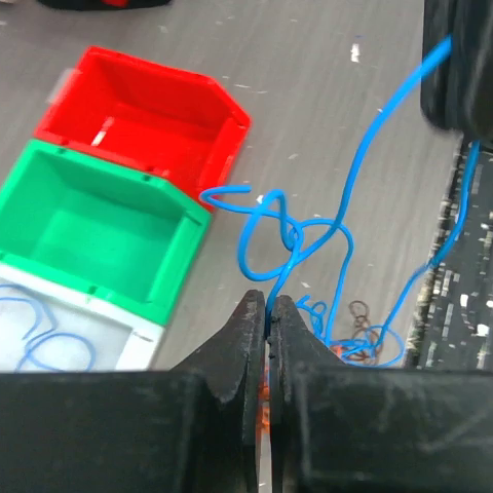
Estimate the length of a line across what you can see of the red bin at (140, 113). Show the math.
Real size ≈ 18.5 cm
Opposite edges: (65, 83), (235, 154)
Apparent size = √((235 − 65)² + (154 − 83)²) = 184 px
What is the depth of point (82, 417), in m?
0.033
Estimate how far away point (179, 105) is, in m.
0.493
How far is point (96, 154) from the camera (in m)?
0.417
